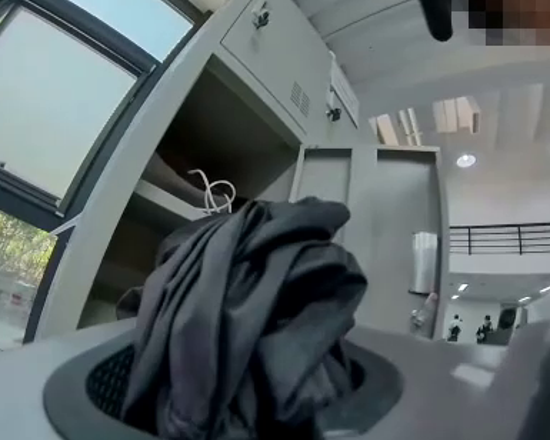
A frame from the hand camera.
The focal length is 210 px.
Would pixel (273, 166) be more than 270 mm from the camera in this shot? yep
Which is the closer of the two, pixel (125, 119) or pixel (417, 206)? pixel (417, 206)
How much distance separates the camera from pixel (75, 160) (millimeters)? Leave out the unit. 640
